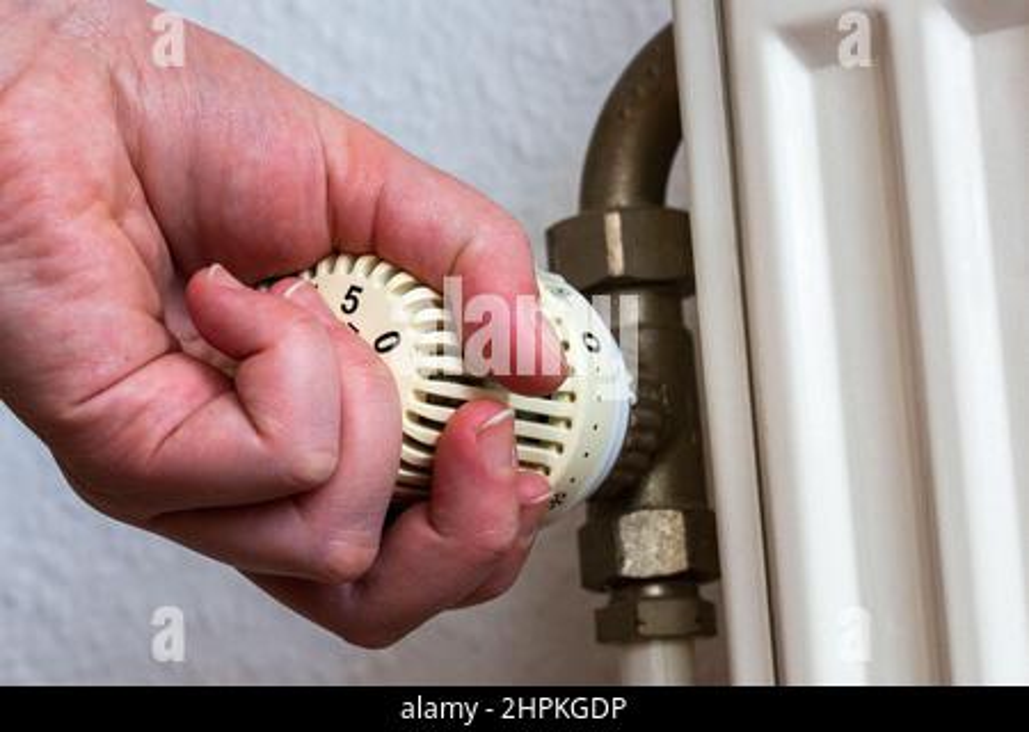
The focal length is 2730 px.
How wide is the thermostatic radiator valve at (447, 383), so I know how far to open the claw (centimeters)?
5.0 cm
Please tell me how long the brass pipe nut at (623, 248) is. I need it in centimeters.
3.3 cm
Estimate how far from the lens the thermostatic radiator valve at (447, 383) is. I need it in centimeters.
51.9 cm
